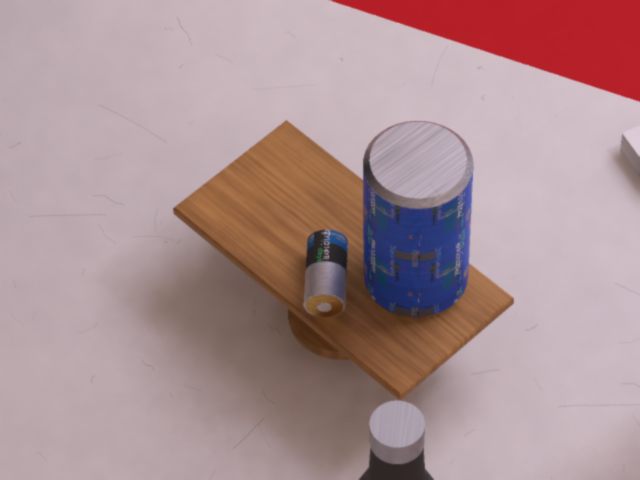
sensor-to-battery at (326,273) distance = 6 feet
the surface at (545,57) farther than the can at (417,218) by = 4 feet
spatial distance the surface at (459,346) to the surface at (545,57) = 4 feet
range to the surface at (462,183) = 5 feet
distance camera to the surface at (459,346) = 6 feet
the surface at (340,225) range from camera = 6 feet
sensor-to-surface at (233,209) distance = 6 feet
